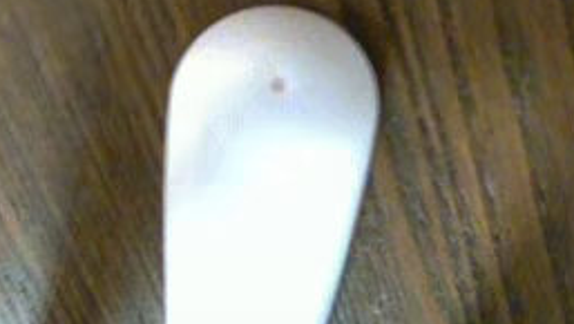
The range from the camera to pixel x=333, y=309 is 9.2cm.
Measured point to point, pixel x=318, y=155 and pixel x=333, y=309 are 2.2cm apart.
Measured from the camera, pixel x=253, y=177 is 8.2cm away.
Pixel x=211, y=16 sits 7.9cm from the camera.
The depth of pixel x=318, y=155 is 8.1cm.
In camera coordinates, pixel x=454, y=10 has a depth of 7.9cm.
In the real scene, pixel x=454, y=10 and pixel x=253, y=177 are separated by 2.8cm, point to point.
